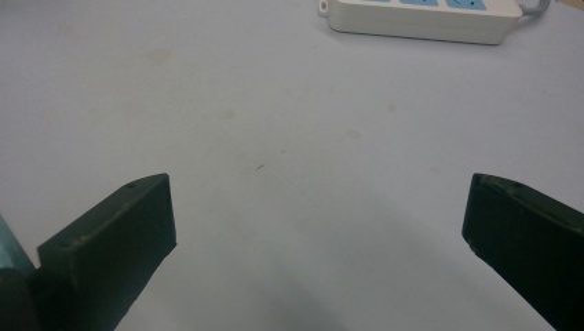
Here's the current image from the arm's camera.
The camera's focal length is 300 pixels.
- What's the distance between the point at <54, 214> and the power strip at <419, 19>? I need it in cm.
- The distance is about 30.3 cm.
- What's the distance between the point at <81, 86> and the point at <397, 76>? I need it in cm.
- The distance is about 24.5 cm.
- What's the distance between the point at <109, 282> and the point at <515, 93>? I need it in cm.
- The distance is about 30.1 cm.
